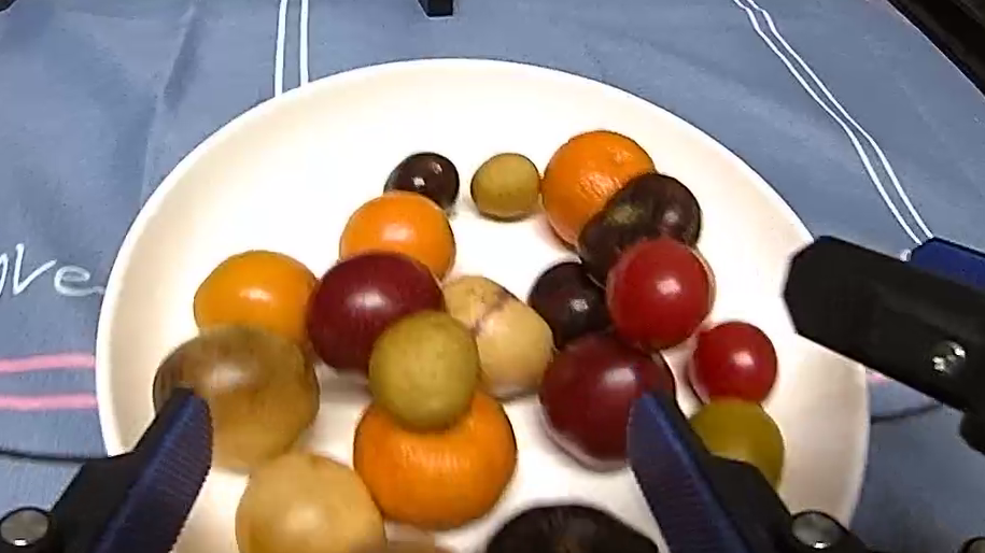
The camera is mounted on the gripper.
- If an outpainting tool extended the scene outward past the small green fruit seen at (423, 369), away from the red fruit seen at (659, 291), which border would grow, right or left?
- left
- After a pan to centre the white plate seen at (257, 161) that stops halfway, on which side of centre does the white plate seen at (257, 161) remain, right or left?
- left
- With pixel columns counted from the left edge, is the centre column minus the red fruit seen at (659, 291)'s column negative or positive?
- negative
